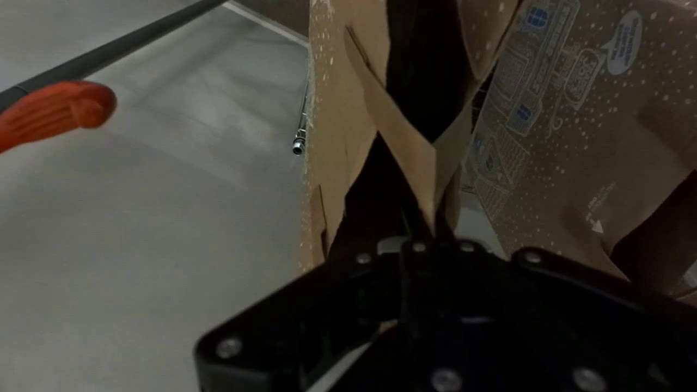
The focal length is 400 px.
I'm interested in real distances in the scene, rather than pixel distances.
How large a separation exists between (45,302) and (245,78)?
0.757m

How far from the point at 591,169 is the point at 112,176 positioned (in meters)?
0.673

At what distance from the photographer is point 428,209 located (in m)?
0.148

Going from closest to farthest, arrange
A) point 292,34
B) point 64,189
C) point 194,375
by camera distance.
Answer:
1. point 194,375
2. point 64,189
3. point 292,34

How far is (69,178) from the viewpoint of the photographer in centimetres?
61.3

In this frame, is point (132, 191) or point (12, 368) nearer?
point (12, 368)

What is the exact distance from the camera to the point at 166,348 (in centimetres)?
49.8

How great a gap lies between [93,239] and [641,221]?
64.5cm

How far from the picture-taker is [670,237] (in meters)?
0.319

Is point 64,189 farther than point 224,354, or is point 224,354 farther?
point 64,189

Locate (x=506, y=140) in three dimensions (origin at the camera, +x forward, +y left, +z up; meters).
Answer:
(0.538, -0.208, 0.077)

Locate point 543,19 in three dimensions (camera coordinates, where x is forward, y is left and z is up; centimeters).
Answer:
(48.5, -23.3, 21.5)

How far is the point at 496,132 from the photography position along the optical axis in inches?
22.17

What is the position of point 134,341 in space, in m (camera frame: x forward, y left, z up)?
(0.488, 0.264, -0.176)

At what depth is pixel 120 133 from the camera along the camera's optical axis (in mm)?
726

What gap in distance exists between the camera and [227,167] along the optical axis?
0.782 m

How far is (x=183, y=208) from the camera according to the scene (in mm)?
663

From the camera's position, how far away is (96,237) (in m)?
0.564

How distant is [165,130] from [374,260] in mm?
771

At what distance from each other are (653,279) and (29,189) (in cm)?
75.9

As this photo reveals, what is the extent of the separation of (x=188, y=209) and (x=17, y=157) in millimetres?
256

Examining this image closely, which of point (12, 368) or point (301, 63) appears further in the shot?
point (301, 63)

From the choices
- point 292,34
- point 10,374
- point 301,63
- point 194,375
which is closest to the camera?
point 194,375
